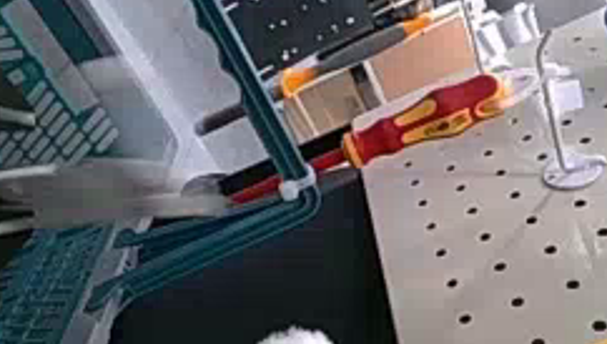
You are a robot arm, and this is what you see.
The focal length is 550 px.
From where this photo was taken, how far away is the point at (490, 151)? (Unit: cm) 42.4 cm
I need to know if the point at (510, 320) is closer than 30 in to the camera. Yes
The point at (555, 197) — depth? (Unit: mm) 354 mm
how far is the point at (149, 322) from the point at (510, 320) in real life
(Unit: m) 0.302 m
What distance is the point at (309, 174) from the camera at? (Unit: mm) 251 mm
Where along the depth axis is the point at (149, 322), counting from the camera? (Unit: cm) 46.6 cm
